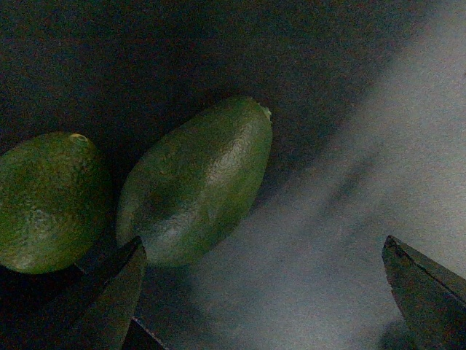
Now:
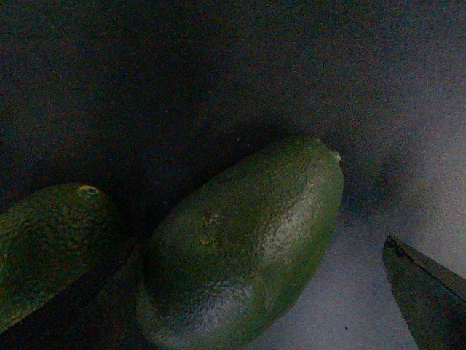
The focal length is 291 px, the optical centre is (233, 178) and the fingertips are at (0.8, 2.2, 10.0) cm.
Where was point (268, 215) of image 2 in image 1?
[209, 150]
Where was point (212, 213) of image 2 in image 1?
[170, 151]
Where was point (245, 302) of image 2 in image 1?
[193, 213]
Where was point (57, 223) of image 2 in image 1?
[52, 159]
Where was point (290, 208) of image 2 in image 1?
[225, 145]
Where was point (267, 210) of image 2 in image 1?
[209, 146]
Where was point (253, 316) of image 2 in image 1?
[199, 225]
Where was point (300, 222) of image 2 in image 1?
[232, 155]
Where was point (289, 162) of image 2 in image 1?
[226, 112]
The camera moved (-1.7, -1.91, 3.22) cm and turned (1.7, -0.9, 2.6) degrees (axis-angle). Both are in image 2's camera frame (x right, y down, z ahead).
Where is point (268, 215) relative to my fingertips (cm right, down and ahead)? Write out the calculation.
In image 1: (209, 150)
Lens distortion: small
Corrected for the turn = (209, 150) rotated by (-1.7, 0.9, -2.6) degrees = (213, 160)
Shift in x = 213 − 268 = -55 px
Pixels from centre = 213 − 233 = -20 px
Depth = (focal length × move right − pixels from centre × move ahead) ÷ shift = (291 × (-1.7) − (-20) × 3.22) ÷ (-55) = (-494.7 − (-64.4)) ÷ (-55) = -430.3 ÷ (-55) = 7.8 cm
Right of the camera = (x − centre x) × depth ÷ focal length = (268 − 233) × 7.8 ÷ 291 = 0.9 cm
Down from the camera = (y − centre y) × depth ÷ focal length = (215 − 178) × 7.8 ÷ 291 = 1.0 cm
From the fingertips = (right, down, depth) − fingertips = (0.9, 1.0, 7.8) − (0.8, 2.2, 10.0) = (0.1, -1.2, -2.2) cm
Between the fingers? no
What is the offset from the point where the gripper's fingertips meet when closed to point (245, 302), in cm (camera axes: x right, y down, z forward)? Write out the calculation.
In image 1: (193, 213)
Lens distortion: small
Corrected for the turn = (193, 213) rotated by (-1.7, 0.9, -2.6) degrees = (199, 223)
Shift in y = 223 − 302 = -79 px
Pixels from centre = 223 − 178 = 45 px
Depth = (focal length × move down − pixels from centre × move ahead) ÷ shift = (291 × (-1.91) − 45 × 3.22) ÷ (-79) = (-555.81 − 144.9) ÷ (-79) = -700.71 ÷ (-79) = 8.9 cm
Right of the camera = (x − centre x) × depth ÷ focal length = (245 − 233) × 8.9 ÷ 291 = 0.4 cm
Down from the camera = (y − centre y) × depth ÷ focal length = (302 − 178) × 8.9 ÷ 291 = 3.8 cm
From the fingertips = (right, down, depth) − fingertips = (0.4, 3.8, 8.9) − (0.8, 2.2, 10.0) = (-0.4, 1.6, -1.1) cm
Between the fingers? yes
